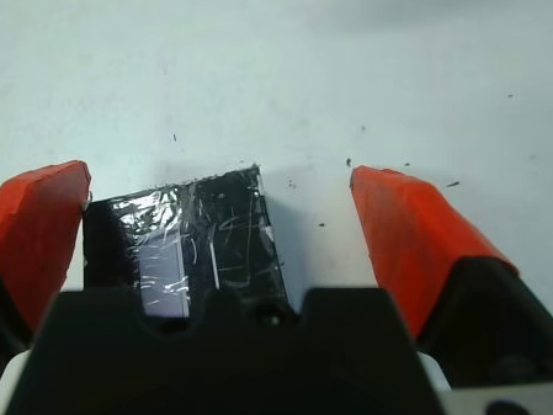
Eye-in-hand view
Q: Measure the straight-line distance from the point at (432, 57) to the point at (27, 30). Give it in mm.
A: 193 millimeters
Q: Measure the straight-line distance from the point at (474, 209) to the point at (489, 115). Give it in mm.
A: 37 millimeters
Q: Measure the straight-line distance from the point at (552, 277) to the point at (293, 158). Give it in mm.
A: 90 millimeters
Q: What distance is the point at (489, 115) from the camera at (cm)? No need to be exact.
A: 15 centimeters
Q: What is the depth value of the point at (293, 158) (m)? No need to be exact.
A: 0.14 meters
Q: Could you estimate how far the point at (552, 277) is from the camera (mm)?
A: 127 millimeters
